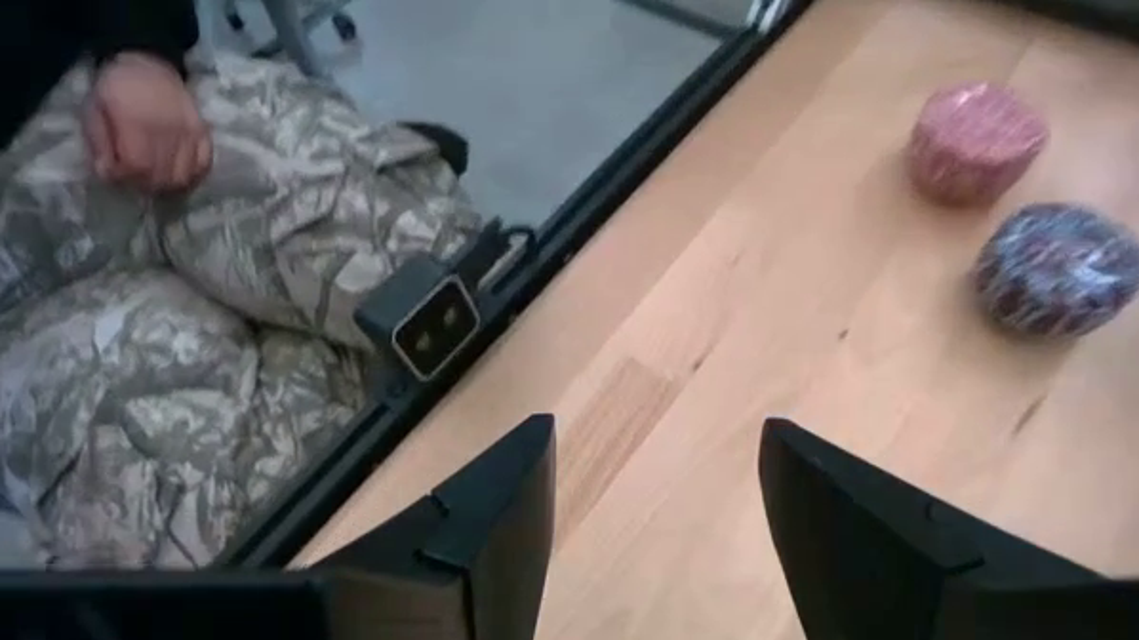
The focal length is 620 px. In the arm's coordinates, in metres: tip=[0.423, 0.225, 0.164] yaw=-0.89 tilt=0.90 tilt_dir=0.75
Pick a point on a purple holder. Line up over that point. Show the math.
Purple holder: at (1061, 267)
Where the gripper would land: (668, 600)
Error right in the picture ~ 0.183 m
Error up in the picture ~ 0.130 m
Picture right, in the arm's axes = (cos(yaw), sin(yaw)) = (cos(-0.89), sin(-0.89)) = (0.629, -0.777)
Picture up, in the arm's axes = (-sin(yaw), cos(yaw)) = (0.777, 0.629)
Move = error right * picture right + error up * picture up = 0.183 * (0.629, -0.777) + 0.130 * (0.777, 0.629) = (0.216, -0.060) m
Target = tip + move = (0.423, 0.225) + (0.216, -0.060) = (0.639, 0.165) m
Distance to move = sqrt(0.216**2 + (-0.060)**2) = 0.224 m
Lined up before the move (within 0.02 m)? 0.224 >= 0.02, so no
